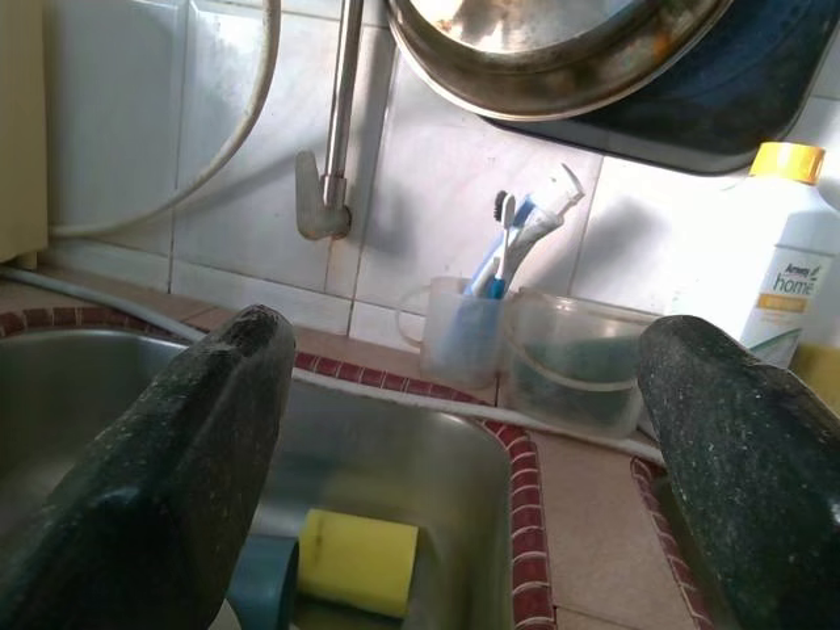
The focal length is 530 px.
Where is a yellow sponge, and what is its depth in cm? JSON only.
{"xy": [357, 561], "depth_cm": 39.6}
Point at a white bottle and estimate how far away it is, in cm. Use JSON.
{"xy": [765, 252], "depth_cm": 33.5}
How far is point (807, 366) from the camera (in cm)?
41.5
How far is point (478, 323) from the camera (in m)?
0.413
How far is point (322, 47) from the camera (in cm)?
45.1
